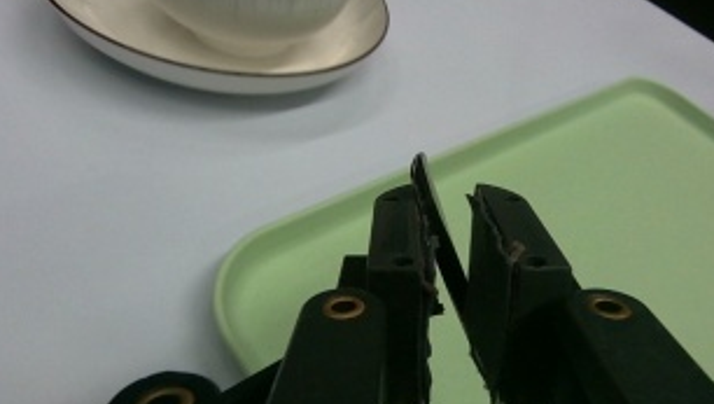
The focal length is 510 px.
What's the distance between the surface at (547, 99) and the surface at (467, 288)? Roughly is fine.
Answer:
About 279 millimetres, straight-line.
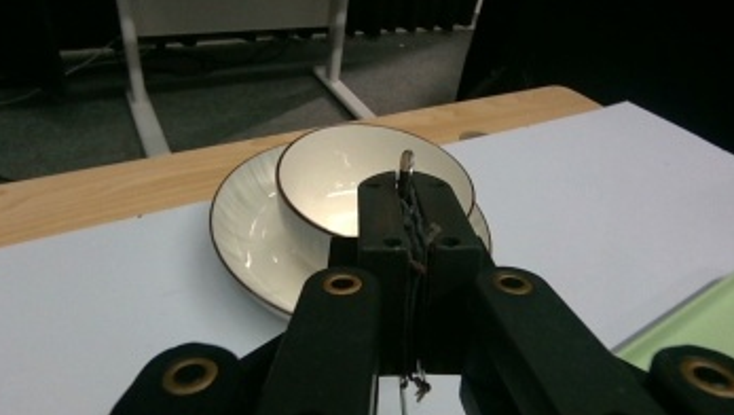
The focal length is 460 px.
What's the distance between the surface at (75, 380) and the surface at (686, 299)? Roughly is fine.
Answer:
About 388 millimetres, straight-line.
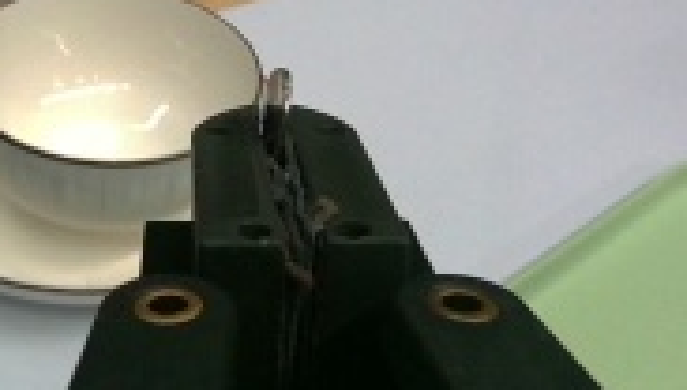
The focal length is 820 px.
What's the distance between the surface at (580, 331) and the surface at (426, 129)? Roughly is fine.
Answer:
About 131 millimetres, straight-line.
